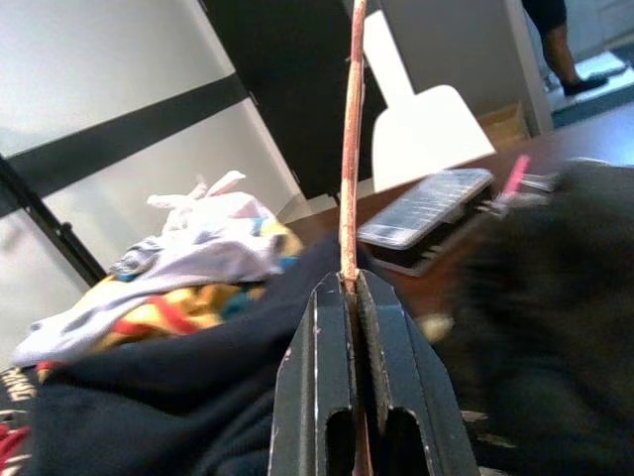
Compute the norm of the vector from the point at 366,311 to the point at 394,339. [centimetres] Roughly 1.3 cm
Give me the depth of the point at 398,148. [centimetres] Roughly 106.5 cm
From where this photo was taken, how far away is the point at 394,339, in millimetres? Roughly 77 mm
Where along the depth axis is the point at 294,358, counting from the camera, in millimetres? Roughly 77 mm
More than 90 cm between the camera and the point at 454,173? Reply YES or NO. NO
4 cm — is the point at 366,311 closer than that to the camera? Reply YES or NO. NO
